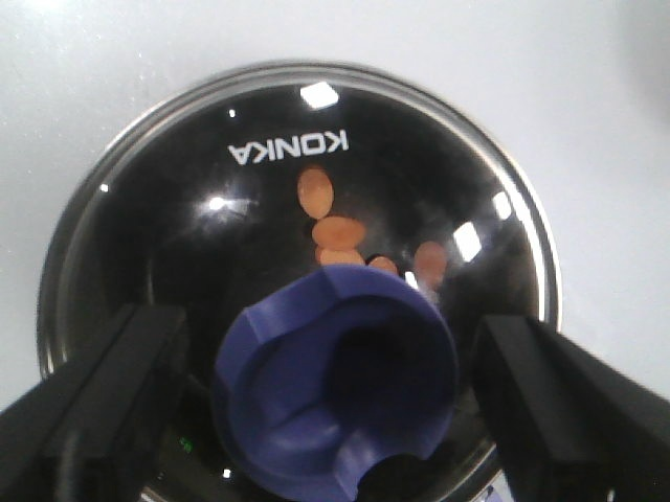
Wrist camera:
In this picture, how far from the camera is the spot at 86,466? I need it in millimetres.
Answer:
The spot at 86,466 sits about 66 mm away.
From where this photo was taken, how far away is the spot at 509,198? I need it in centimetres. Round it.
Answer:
I'd say 17 cm.
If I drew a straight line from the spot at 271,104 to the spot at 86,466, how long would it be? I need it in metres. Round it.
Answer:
About 0.11 m.
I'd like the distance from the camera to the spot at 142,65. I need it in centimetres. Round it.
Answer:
The depth is 23 cm.
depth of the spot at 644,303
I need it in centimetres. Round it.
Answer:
Maybe 29 cm.
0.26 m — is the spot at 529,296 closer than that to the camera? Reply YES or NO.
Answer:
YES
